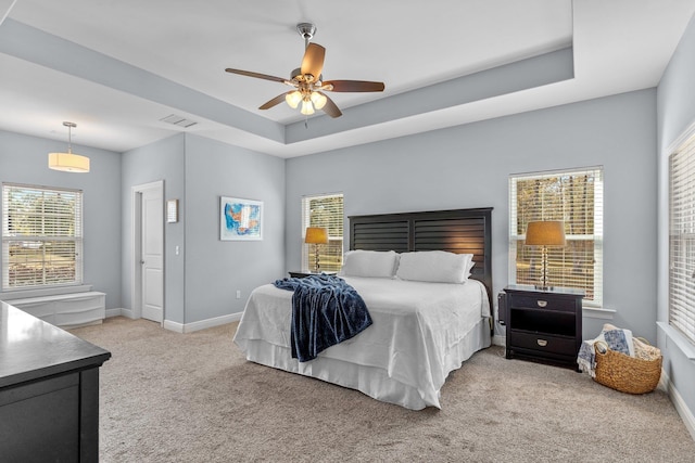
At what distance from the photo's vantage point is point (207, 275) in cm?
529

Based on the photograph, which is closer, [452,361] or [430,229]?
[452,361]

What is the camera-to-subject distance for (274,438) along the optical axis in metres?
2.38

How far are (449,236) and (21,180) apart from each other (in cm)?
575

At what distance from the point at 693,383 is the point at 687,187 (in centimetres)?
137

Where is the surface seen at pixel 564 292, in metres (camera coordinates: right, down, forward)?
(2.11, 0.59, 3.65)

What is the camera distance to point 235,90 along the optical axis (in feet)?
14.3

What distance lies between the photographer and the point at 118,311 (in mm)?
6117

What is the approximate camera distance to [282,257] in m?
6.54

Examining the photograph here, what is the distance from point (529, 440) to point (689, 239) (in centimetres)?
186

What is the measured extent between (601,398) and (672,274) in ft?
3.84

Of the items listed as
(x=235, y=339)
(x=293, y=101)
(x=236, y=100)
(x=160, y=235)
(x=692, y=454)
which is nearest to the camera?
(x=692, y=454)

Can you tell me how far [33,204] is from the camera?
17.2 feet

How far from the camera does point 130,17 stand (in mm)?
2910

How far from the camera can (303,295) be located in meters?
3.30

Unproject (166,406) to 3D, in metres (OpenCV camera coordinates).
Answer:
(-1.37, 1.32, 2.84)

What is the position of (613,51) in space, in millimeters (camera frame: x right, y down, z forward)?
(2074, -1408, 2936)

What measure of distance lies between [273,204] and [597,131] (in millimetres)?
4593

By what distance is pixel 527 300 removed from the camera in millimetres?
3744

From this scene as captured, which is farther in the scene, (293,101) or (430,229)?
(430,229)

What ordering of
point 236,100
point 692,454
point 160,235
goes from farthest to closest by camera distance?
point 160,235, point 236,100, point 692,454

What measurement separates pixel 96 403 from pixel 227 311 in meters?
4.57

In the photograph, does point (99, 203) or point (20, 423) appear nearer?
point (20, 423)
